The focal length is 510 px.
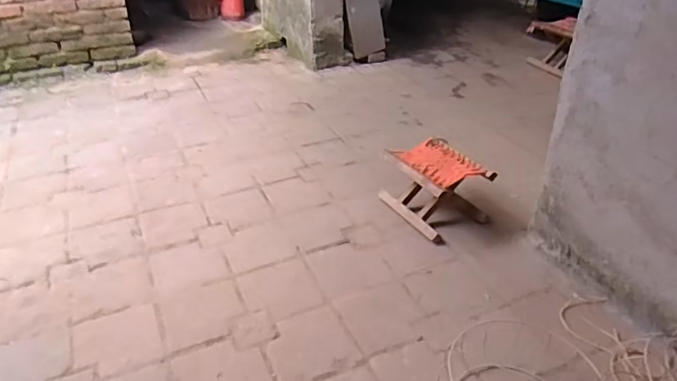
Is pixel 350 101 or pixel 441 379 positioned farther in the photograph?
pixel 350 101

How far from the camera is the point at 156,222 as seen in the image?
1.606 meters

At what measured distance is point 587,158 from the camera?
125.1 centimetres

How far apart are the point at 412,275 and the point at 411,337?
220mm

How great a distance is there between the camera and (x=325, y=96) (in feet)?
8.059

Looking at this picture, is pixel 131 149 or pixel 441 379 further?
pixel 131 149

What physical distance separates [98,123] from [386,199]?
4.519 ft

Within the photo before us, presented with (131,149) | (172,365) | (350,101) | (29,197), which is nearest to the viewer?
(172,365)

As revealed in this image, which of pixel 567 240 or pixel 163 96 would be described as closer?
pixel 567 240

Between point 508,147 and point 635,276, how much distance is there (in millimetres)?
923

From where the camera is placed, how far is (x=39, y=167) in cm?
190.4

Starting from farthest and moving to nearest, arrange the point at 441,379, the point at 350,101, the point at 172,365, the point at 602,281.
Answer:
the point at 350,101 > the point at 602,281 > the point at 172,365 > the point at 441,379

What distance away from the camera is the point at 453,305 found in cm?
131.5

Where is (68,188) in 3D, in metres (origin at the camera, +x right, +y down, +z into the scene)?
(-0.935, -0.007, 1.767)

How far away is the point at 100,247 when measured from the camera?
4.984 ft

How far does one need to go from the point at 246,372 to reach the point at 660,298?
96.0cm

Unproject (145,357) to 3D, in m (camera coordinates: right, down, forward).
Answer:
(-0.439, 0.380, 1.161)

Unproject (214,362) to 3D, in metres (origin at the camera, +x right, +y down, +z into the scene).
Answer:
(-0.279, 0.387, 1.149)

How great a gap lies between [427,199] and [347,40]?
1533 millimetres

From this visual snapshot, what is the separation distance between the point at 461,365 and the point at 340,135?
3.944 feet

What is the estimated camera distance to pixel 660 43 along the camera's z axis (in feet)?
3.312

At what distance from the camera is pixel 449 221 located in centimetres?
156.4

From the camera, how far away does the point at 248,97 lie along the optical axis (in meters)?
2.457
